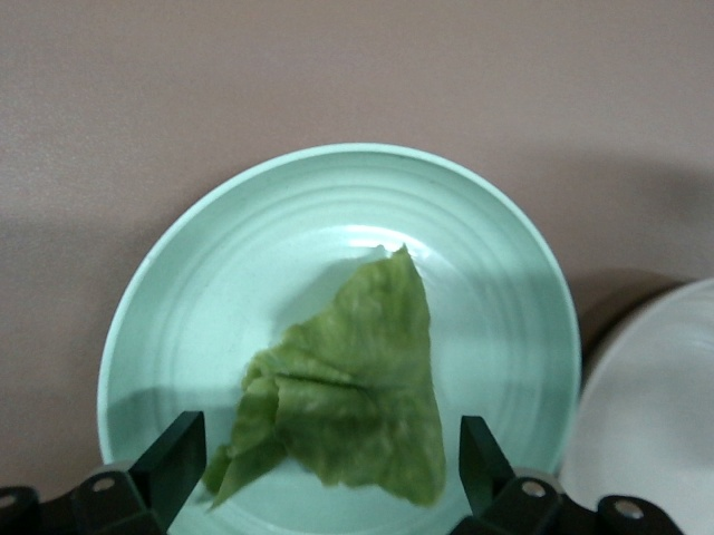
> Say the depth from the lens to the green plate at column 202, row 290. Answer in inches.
Maybe 6.8 in.
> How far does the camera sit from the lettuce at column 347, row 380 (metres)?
The lettuce at column 347, row 380 sits about 0.177 m away.
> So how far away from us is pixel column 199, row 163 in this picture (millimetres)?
The depth is 176 mm.
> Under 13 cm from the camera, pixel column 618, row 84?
no
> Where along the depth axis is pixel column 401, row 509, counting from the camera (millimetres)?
It's 201 mm away.
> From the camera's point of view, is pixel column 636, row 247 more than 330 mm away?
no
